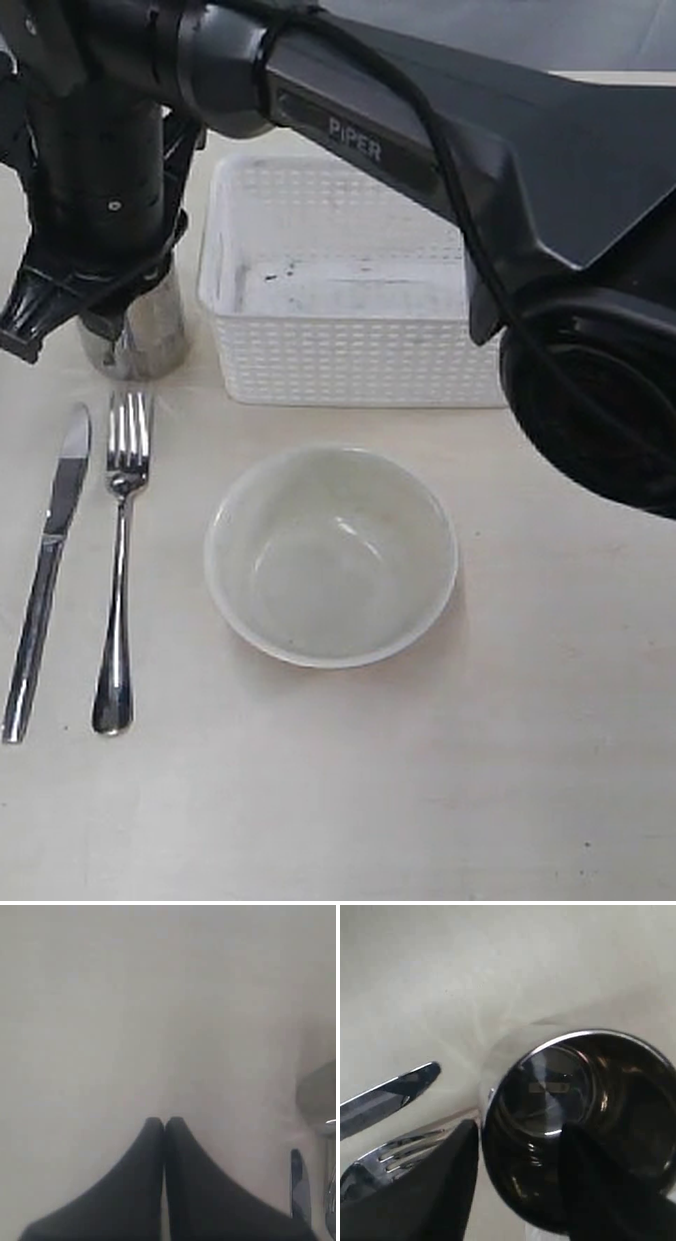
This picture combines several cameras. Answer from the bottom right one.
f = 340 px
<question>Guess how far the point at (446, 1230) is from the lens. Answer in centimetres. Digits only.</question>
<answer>7.4</answer>
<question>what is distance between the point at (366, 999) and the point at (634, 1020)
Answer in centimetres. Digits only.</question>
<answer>13.9</answer>
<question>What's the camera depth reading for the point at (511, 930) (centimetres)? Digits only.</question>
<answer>17.1</answer>
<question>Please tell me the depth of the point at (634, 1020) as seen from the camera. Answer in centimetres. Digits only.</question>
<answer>18.6</answer>
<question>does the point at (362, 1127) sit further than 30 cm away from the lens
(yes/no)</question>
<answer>No</answer>
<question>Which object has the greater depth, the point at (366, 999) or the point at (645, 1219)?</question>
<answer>point at (366, 999)</answer>
